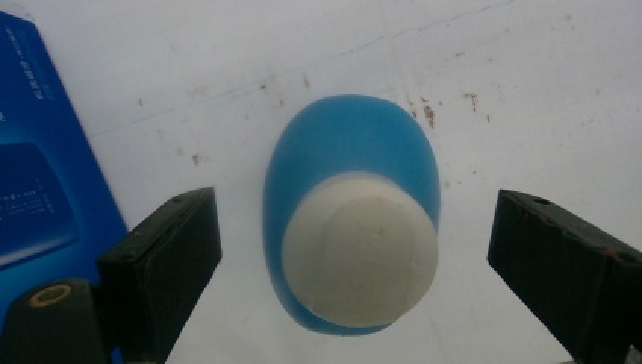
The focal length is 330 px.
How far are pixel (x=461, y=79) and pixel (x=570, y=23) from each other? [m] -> 0.088 meters
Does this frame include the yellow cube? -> No
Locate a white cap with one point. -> (x=361, y=258)
